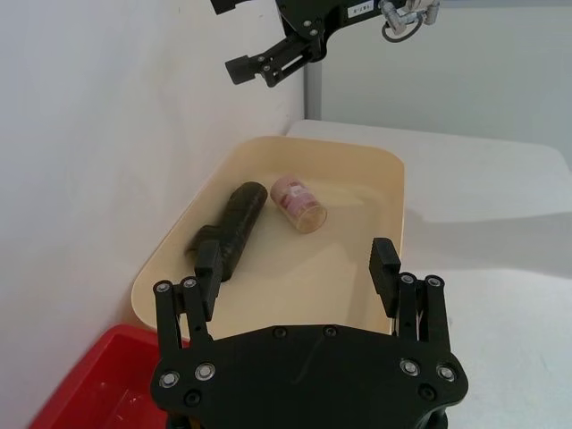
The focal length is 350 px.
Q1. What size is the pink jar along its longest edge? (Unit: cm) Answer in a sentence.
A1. It comes to about 9.0cm.

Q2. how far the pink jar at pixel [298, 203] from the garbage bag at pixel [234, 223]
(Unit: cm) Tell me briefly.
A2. Looks like 9.3cm.

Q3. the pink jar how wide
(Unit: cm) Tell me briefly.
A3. 4.8cm or so.

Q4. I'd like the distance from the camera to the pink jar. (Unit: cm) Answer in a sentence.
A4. That's 47.6cm.

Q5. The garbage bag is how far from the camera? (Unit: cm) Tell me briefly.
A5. Somewhere near 43.9cm.

